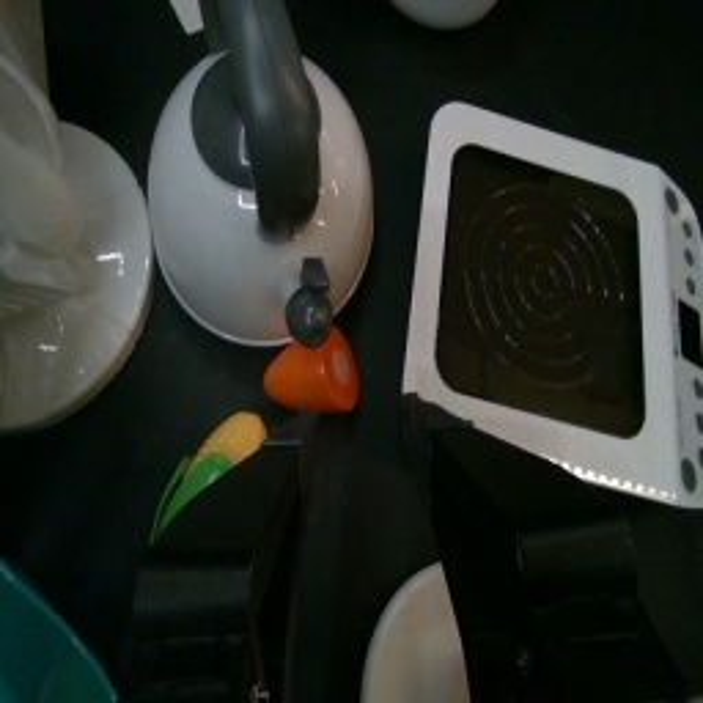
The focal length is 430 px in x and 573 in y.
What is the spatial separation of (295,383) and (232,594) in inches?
5.85

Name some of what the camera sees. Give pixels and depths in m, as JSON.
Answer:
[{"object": "white scale", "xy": [564, 262], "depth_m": 0.243}, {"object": "white kettle", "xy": [243, 199], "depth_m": 0.185}]

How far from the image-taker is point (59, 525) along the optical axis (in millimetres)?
208

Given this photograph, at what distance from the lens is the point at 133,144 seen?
262 mm

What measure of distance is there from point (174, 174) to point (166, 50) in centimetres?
12.9

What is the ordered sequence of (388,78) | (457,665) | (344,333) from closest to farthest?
1. (457,665)
2. (344,333)
3. (388,78)

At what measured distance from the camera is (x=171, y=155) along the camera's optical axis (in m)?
0.197

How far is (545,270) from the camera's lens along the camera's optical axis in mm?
240

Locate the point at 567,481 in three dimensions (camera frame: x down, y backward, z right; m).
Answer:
(0.019, -0.084, 0.044)

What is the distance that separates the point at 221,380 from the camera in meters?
0.234

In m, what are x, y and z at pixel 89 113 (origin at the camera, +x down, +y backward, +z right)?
(-0.113, -0.264, -0.159)

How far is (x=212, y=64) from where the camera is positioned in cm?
19.3

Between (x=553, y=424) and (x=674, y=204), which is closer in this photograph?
(x=553, y=424)

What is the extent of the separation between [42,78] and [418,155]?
22.5cm

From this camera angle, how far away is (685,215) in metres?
0.272

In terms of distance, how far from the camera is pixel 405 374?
0.215 metres

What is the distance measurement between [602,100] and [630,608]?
33.5 centimetres
